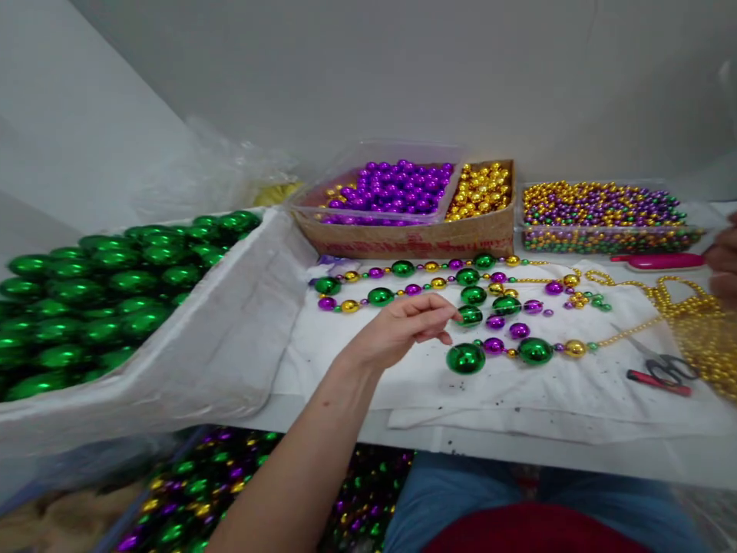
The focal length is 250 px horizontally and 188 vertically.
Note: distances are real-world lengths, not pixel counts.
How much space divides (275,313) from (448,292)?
1.147 feet

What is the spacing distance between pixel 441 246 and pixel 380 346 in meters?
0.407

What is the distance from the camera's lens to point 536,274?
1.638 ft

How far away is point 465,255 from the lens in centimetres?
58.7

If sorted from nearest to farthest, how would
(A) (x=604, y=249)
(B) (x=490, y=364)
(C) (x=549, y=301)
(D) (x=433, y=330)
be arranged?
1. (D) (x=433, y=330)
2. (B) (x=490, y=364)
3. (C) (x=549, y=301)
4. (A) (x=604, y=249)

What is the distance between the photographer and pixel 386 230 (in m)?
0.563

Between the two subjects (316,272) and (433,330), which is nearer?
(433,330)

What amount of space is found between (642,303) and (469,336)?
35.6 centimetres

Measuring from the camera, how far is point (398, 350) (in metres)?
0.258

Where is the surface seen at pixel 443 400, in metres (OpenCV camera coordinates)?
(0.111, 0.257, 0.368)

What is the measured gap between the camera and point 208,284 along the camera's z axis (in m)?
0.477

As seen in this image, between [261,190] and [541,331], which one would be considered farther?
[261,190]

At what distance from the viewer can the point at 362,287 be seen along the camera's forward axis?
667 mm

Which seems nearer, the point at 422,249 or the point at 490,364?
the point at 490,364

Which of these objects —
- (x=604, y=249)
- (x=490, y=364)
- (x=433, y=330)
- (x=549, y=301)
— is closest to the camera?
(x=433, y=330)

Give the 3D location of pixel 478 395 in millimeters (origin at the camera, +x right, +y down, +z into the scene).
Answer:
(164, 248, 353)

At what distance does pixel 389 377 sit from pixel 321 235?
46.9 cm

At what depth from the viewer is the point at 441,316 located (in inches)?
9.26

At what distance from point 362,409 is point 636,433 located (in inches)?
14.26

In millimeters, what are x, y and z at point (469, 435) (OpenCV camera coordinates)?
(135, 298, 320)

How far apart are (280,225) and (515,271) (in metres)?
0.579

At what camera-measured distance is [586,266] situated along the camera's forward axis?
18.27 inches

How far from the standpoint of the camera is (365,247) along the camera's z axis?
66.9 cm
